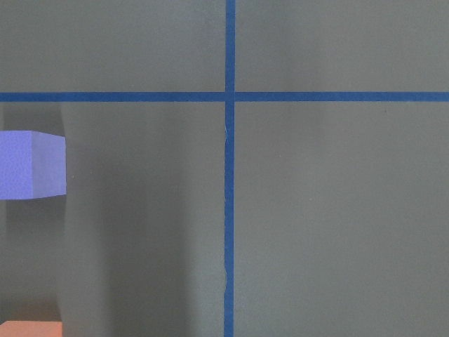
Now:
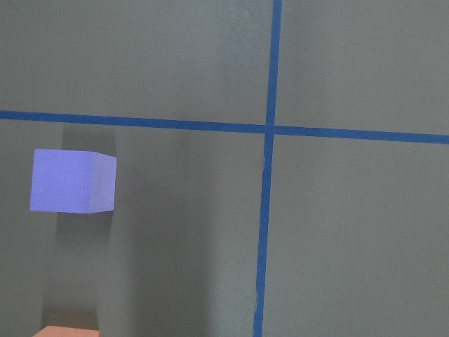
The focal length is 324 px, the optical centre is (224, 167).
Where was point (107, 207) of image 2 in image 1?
[57, 191]
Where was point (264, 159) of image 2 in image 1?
[226, 129]
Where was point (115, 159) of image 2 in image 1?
[63, 138]
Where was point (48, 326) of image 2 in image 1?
[7, 321]
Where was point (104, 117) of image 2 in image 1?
[47, 93]
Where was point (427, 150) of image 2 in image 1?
[398, 109]
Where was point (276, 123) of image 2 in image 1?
[236, 89]
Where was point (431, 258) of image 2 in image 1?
[405, 223]
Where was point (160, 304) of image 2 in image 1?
[124, 289]
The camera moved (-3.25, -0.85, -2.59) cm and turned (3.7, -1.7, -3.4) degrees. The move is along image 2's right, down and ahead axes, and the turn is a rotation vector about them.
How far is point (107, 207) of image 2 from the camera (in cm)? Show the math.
In image 1: (57, 191)
Lens distortion: small
With the camera's turn undone = (57, 191) rotated by (-3.7, 1.7, 3.4) degrees = (66, 202)
Disparity in x = 66 - 107 = -41 px
Pixels from centre = 66 - 224 = -158 px
Depth = (focal length · move right - pixels from centre · move ahead) / disparity = (324 · (-3.25) - (-158) · (-2.59)) / (-41) = (-1053 - 409.22) / (-41) = -1462.22 / (-41) = 35.7 cm
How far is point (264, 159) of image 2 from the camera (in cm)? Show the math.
In image 1: (226, 129)
Lens distortion: small
With the camera's turn undone = (226, 129) rotated by (-3.7, 1.7, 3.4) degrees = (237, 151)
Disparity in x = 237 - 264 = -27 px
Pixels from centre = 237 - 224 = 13 px
Depth = (focal length · move right - pixels from centre · move ahead) / disparity = (324 · (-3.25) - 13 · (-2.59)) / (-27) = (-1053 - (-33.67)) / (-27) = -1019.33 / (-27) = 37.8 cm
